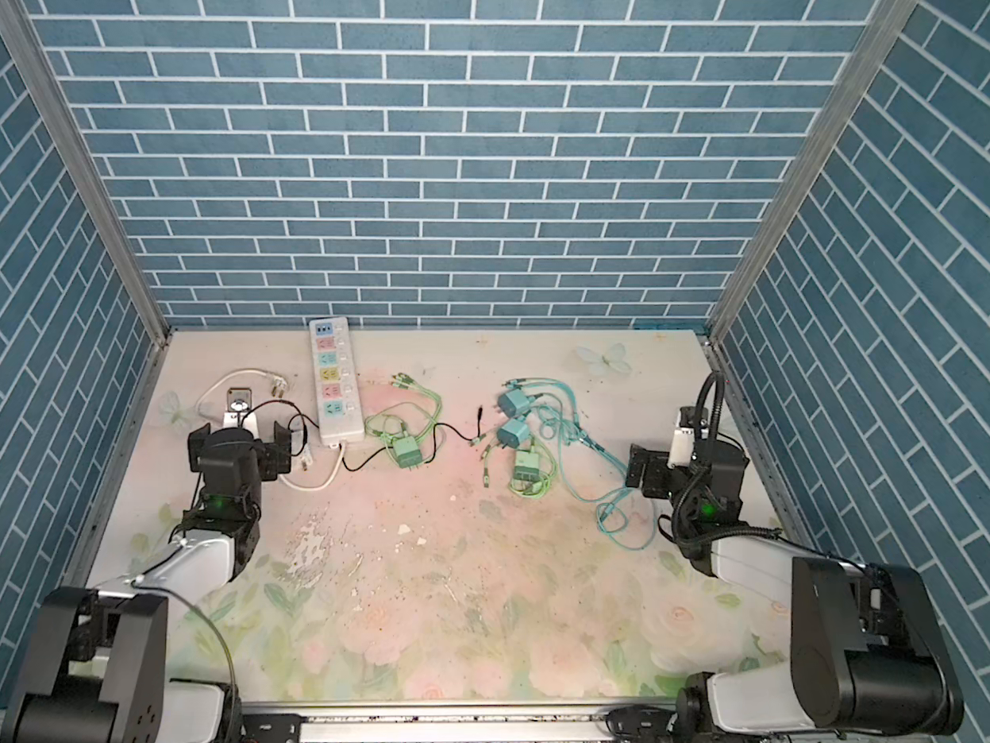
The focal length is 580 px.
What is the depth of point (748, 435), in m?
1.126
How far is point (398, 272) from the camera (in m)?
1.174
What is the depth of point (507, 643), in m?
0.843
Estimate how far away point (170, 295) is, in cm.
121.2
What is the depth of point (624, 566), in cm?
91.5
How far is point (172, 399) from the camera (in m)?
1.132
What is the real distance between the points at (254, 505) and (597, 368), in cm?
75.1
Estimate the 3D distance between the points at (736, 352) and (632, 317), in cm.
22.0
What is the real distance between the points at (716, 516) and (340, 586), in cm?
53.8
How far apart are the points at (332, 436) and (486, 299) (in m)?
0.441
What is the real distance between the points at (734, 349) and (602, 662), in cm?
73.9
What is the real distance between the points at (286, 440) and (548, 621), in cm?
46.8
